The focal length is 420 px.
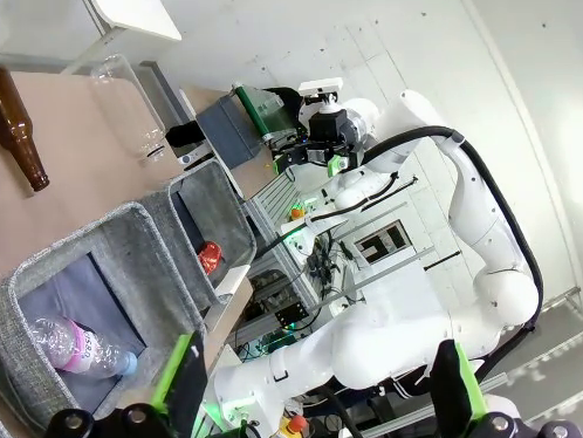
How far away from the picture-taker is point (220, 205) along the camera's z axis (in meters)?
0.92

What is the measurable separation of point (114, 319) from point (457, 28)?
111.64 inches

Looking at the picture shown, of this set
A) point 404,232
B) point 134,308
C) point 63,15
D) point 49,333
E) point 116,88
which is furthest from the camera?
point 404,232

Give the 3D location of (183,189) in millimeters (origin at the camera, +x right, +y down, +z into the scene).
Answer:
(-231, -65, 889)

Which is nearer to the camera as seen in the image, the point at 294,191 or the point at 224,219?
the point at 224,219

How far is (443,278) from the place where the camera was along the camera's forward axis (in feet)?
9.74

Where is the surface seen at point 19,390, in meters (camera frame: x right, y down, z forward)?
(-0.254, 0.155, 0.314)

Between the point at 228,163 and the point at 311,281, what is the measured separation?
710 millimetres

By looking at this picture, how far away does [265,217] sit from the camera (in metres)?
2.00

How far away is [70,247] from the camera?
49.3cm

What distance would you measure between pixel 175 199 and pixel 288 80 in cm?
218.5

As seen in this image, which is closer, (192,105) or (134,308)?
(134,308)

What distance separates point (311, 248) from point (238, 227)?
1182mm

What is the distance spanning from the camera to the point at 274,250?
6.487 ft

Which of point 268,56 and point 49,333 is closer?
point 49,333

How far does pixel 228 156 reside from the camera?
6.071ft

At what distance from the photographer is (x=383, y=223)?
2.59 m

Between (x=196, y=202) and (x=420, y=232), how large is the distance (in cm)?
228.7

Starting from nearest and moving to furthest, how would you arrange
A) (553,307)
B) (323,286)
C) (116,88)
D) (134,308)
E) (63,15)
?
(134,308) < (116,88) < (63,15) < (323,286) < (553,307)

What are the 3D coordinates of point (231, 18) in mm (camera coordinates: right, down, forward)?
(-414, -1395, 2710)

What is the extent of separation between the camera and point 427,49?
103.89 inches

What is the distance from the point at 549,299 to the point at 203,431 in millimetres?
3248

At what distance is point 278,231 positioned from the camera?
2.04 m
